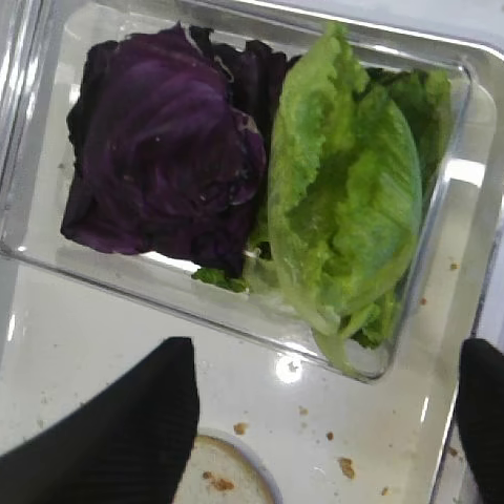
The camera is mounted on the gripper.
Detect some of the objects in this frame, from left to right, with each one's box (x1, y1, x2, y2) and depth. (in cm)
purple cabbage: [61, 25, 286, 276]; 22.1 cm
green lettuce: [191, 268, 248, 293]; 26.2 cm
green lettuce: [268, 24, 422, 371]; 21.6 cm

